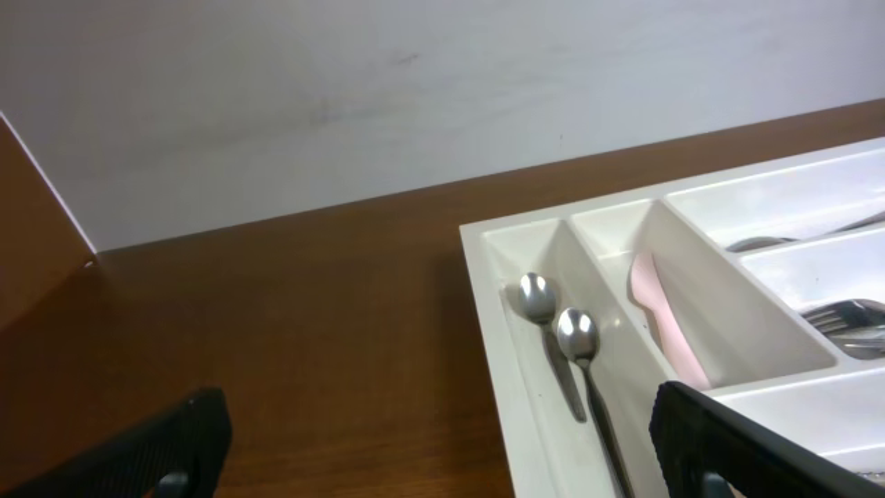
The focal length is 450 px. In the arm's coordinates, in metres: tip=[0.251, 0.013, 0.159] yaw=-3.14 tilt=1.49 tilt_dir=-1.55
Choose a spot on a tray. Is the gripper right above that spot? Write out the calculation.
Tray: pixel (784, 378)
Going straight down, the gripper lands: below the picture
Offset right in the picture ~ 0.150 m
Offset up in the picture ~ 0.094 m
Picture right, in the arm's axes = (cos(yaw), sin(yaw)) = (cos(-3.14), sin(-3.14)) = (-1.000, -0.002)
Picture up, in the arm's axes = (-sin(yaw), cos(yaw)) = (0.002, -1.000)
Move = offset right * picture right + offset up * picture up = 0.150 * (-1.000, -0.002) + 0.094 * (0.002, -1.000) = (-0.150, -0.094) m
Goal = tip + move = (0.251, 0.013) + (-0.150, -0.094) = (0.101, -0.081) m
Distance to move = sqrt((-0.150)**2 + (-0.094)**2) = 0.177 m
Lined up (within 0.02 m)? 0.177 >= 0.02, so no
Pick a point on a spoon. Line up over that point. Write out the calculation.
Spoon: pixel (575, 325)
Going straight down, the gripper lands: below the picture
Offset right in the picture ~ 0.065 m
Offset up in the picture ~ 0.175 m
Picture right, in the arm's axes = (cos(yaw), sin(yaw)) = (cos(-3.14), sin(-3.14)) = (-1.000, -0.002)
Picture up, in the arm's axes = (-sin(yaw), cos(yaw)) = (0.002, -1.000)
Move = offset right * picture right + offset up * picture up = 0.065 * (-1.000, -0.002) + 0.175 * (0.002, -1.000) = (-0.065, -0.175) m
Goal = tip + move = (0.251, 0.013) + (-0.065, -0.175) = (0.186, -0.162) m
Distance to move = sqrt((-0.065)**2 + (-0.175)**2) = 0.187 m
Lined up to begin with (within 0.02 m)? 0.187 >= 0.02, so no
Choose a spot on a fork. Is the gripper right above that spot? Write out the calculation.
Fork: pixel (852, 313)
Going straight down, the gripper lands: below the picture
Offset right in the picture ~ 0.241 m
Offset up in the picture ~ 0.165 m
Picture right, in the arm's axes = (cos(yaw), sin(yaw)) = (cos(-3.14), sin(-3.14)) = (-1.000, -0.002)
Picture up, in the arm's axes = (-sin(yaw), cos(yaw)) = (0.002, -1.000)
Move = offset right * picture right + offset up * picture up = 0.241 * (-1.000, -0.002) + 0.165 * (0.002, -1.000) = (-0.241, -0.165) m
Goal = tip + move = (0.251, 0.013) + (-0.241, -0.165) = (0.010, -0.152) m
Distance to move = sqrt((-0.241)**2 + (-0.165)**2) = 0.292 m
Lined up (within 0.02 m)? 0.292 >= 0.02, so no
